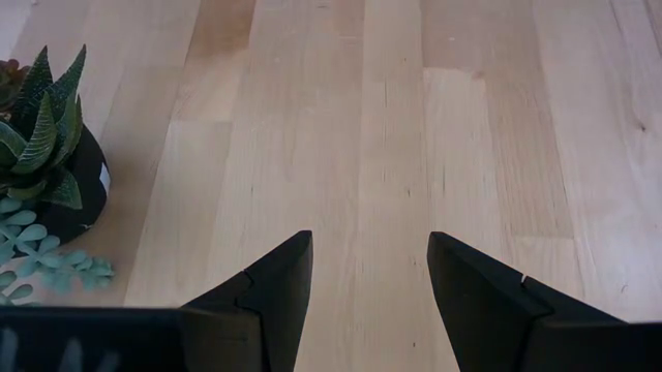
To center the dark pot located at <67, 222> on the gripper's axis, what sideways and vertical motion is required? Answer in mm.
left 162 mm, down 27 mm
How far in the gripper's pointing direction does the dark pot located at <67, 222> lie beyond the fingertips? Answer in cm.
7.4 cm
